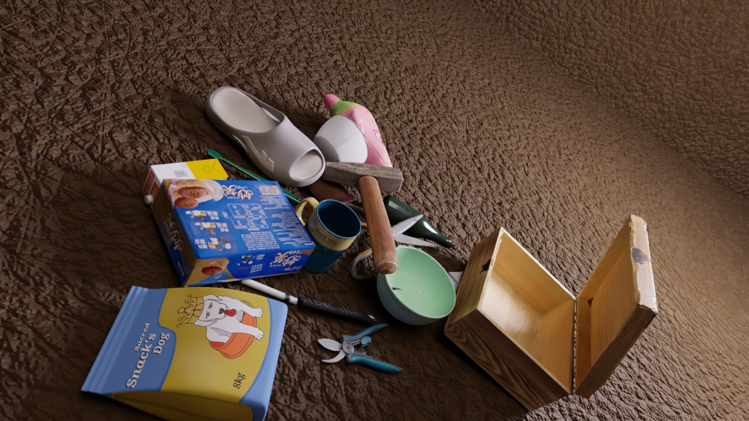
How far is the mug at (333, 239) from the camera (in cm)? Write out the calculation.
Endpoints: (314, 197), (314, 273)
Real size ~ 12.9 cm
Size in the image = 273 - 197 = 76 px
Focal length ~ 540 px
Depth = focal length * real size / size in the image = 540 * 12.9 / 76 = 91.7 cm
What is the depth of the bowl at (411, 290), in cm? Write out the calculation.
Endpoints: (413, 246), (413, 325)
Real size ~ 14.0 cm
Size in the image = 325 - 246 = 79 px
Depth = focal length * real size / size in the image = 540 * 14.0 / 79 = 95.7 cm
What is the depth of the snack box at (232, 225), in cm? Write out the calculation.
Endpoints: (160, 232), (308, 233)
Real size ~ 23.0 cm
Size in the image = sqrt((308 - 160)**2 + (233 - 232)**2) = 148 px
Depth = focal length * real size / size in the image = 540 * 23.0 / 148 = 83.9 cm
